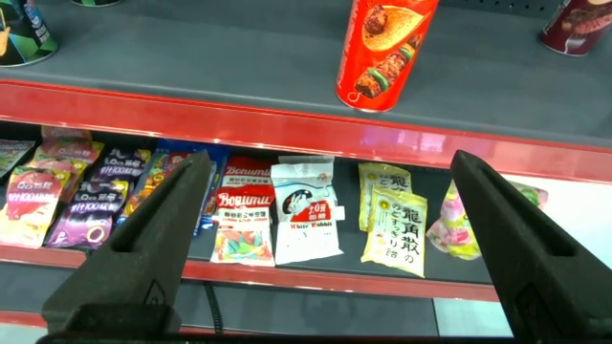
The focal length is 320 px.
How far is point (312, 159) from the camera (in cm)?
72.9
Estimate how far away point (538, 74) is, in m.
0.401
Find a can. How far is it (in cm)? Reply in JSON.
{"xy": [387, 22], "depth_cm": 24.4}
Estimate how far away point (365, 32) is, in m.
0.258
